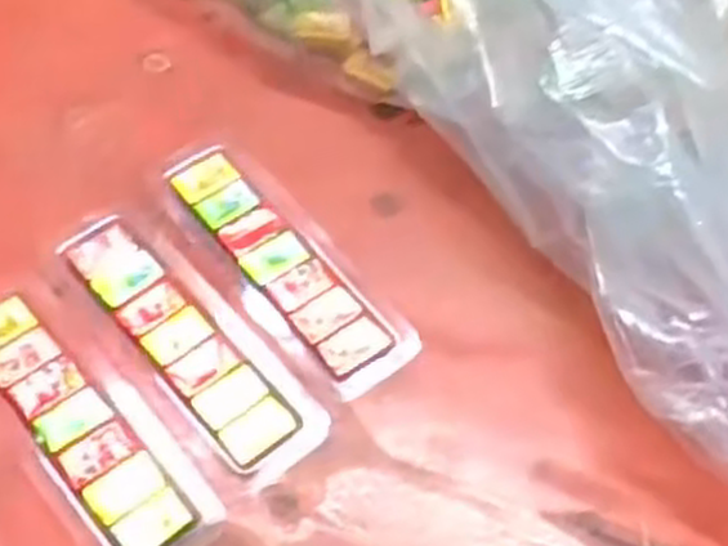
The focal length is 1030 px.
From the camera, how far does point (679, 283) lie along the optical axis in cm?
38.1

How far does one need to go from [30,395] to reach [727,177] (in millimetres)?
271

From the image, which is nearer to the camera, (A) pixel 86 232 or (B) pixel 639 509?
(B) pixel 639 509

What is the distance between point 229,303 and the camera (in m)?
0.411

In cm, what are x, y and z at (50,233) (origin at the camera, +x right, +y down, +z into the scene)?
(-13.2, -1.7, 42.9)

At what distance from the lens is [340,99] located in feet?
1.574

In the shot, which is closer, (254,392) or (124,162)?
(254,392)

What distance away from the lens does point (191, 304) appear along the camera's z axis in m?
0.409

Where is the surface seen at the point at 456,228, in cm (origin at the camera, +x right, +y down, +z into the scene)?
(4.0, -1.9, 44.6)

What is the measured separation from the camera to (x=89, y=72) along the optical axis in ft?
1.605

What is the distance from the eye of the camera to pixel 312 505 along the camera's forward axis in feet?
1.236

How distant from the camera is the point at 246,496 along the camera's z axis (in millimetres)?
374

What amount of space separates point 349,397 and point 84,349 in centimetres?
10.4

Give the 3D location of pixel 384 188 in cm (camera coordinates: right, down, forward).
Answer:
(0.9, -3.8, 46.0)

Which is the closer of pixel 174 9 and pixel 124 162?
pixel 124 162

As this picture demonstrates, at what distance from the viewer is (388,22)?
1.522 feet

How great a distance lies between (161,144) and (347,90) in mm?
89

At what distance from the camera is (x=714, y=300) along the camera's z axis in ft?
1.211

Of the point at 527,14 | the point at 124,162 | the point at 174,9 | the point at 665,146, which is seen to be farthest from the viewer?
the point at 174,9

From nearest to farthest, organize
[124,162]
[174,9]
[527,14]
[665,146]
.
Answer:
[665,146] < [527,14] < [124,162] < [174,9]

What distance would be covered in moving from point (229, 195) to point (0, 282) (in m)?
0.101

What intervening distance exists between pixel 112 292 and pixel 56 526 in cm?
9.7

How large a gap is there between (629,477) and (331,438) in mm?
113
